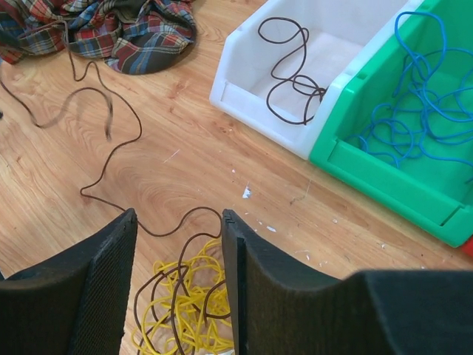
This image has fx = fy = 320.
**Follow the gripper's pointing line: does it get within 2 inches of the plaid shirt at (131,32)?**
No

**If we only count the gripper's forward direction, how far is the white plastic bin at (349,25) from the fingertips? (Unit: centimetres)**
26.8 centimetres ahead.

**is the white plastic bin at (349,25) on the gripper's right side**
Yes

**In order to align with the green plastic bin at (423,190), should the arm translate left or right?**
Hmm, right.

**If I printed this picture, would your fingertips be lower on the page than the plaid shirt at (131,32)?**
Yes.

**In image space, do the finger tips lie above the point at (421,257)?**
Yes.

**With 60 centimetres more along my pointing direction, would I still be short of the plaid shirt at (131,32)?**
No

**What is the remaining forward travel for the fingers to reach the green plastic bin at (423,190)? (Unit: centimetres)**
Roughly 5.5 centimetres ahead of the tips.

